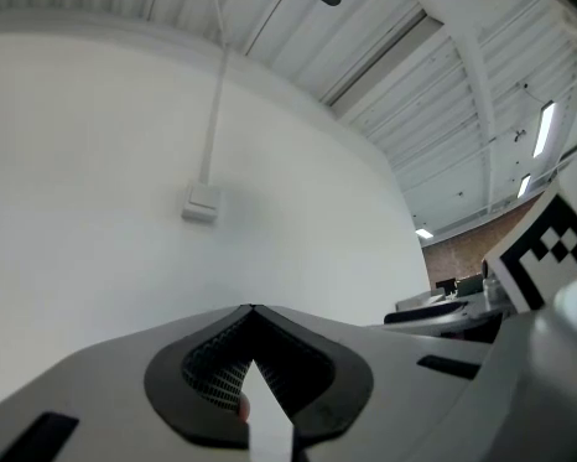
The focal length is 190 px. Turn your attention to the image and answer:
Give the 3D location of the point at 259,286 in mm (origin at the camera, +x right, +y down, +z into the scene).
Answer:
(-73, 146, 477)

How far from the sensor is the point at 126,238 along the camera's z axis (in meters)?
0.304

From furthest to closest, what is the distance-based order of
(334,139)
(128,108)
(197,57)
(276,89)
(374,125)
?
(374,125), (334,139), (276,89), (197,57), (128,108)

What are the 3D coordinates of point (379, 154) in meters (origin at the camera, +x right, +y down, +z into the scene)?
(0.978, -0.779, 1.824)

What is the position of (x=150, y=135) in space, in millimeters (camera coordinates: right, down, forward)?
(-382, -268, 394)

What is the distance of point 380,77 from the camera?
1.007m

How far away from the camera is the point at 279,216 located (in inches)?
23.84

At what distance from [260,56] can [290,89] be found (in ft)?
1.046

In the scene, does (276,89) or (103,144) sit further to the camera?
(276,89)

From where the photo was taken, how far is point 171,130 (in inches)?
17.42

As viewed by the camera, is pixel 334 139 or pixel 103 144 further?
pixel 334 139

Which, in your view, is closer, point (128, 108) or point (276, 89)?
point (128, 108)

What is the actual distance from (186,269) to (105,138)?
0.413 metres

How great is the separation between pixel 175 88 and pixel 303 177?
0.629 meters

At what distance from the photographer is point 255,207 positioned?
555 millimetres

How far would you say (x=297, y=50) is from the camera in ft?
3.079

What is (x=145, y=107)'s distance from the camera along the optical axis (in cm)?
40.0

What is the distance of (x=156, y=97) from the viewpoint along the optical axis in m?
0.435

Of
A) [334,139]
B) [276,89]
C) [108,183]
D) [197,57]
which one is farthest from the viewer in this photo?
[334,139]

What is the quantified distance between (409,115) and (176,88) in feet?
6.245

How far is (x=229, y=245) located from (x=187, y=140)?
348 mm

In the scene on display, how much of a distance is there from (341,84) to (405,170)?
1.486m

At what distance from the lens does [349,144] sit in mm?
1325
